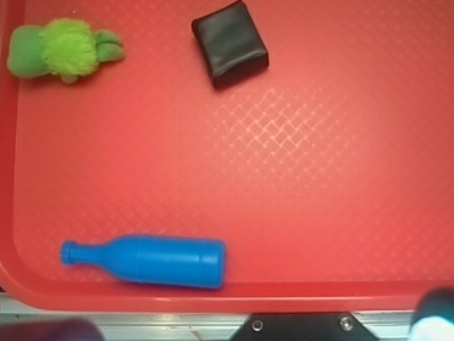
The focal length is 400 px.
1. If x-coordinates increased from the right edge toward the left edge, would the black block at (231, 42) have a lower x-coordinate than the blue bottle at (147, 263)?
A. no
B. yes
B
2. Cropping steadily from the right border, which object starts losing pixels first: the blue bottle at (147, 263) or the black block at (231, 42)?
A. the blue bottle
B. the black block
B
